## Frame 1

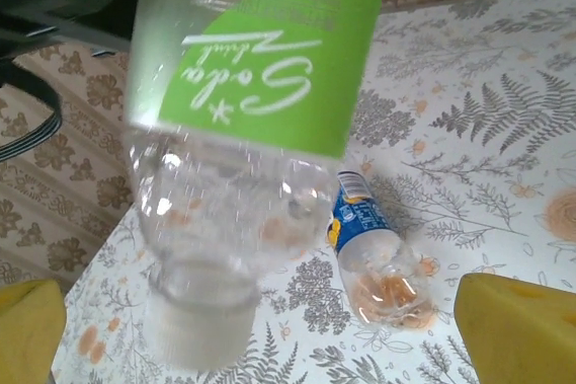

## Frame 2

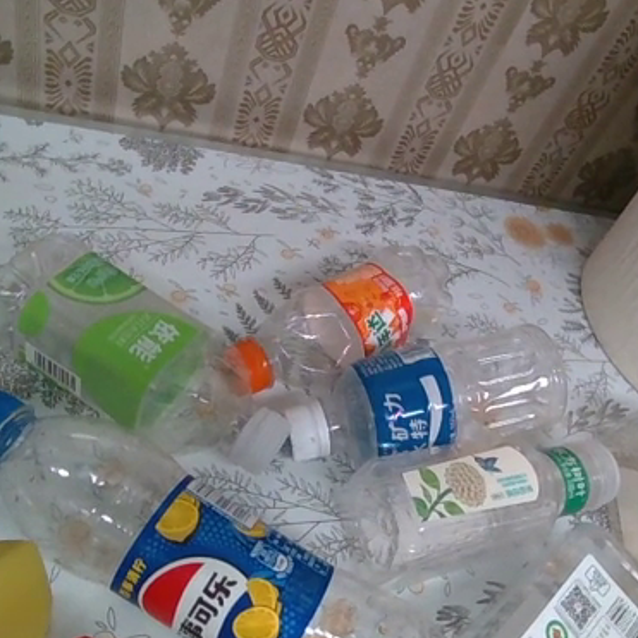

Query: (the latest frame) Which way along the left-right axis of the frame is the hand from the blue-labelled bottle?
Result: right
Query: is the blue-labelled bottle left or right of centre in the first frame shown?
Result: right
